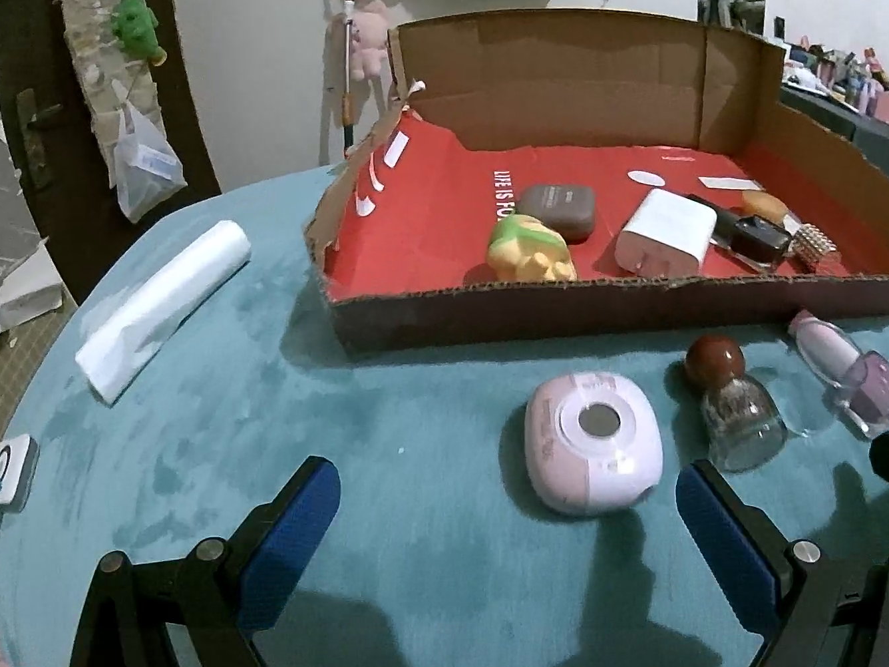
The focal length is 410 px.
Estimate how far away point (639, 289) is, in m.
0.149
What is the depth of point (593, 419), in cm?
12.7
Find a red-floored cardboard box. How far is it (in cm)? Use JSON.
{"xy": [526, 98], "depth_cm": 32.5}
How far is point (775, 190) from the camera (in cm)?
29.5
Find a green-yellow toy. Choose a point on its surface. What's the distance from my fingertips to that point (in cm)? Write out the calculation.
Where the fingertips would meet: pixel (504, 451), depth ~ 13.1 cm
Green-yellow toy: pixel (526, 249), depth ~ 17.7 cm
Ahead = object depth - fingertip depth = 17.7 - 13.1 = 4.6 cm
Right of the fingertips ~ 0.9 cm
Down from the fingertips ~ -7.7 cm
Straight-line distance = sqrt(ahead**2 + right**2 + down**2) = sqrt(4.6**2 + 0.9**2 + (-7.7)**2) = 9.0 cm
